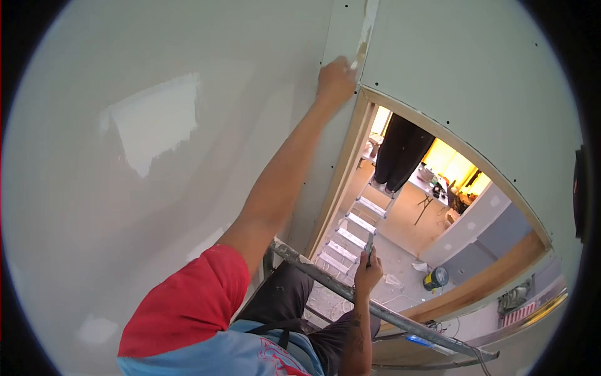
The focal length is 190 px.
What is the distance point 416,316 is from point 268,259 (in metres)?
0.760

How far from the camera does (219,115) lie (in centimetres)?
26.8

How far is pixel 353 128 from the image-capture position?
0.431 meters

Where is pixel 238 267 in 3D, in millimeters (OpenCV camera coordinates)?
(-69, 91, 223)

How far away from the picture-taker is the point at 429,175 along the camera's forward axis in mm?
2009

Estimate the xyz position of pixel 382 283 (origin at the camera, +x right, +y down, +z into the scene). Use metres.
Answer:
(0.961, 0.959, 1.770)

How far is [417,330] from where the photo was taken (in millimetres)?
386

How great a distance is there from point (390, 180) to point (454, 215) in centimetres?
148.0

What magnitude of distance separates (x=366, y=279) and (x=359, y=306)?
76 mm

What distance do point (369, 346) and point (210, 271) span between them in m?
0.428

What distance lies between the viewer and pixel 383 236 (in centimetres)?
223.5

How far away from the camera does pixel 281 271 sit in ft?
2.147

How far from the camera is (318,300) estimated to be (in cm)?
167.9

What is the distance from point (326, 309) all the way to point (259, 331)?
1.497m

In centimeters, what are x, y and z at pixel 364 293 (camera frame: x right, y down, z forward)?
(18.7, 26.1, 43.6)

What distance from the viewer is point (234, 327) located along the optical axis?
0.425 metres

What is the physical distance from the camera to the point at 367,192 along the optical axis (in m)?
2.278
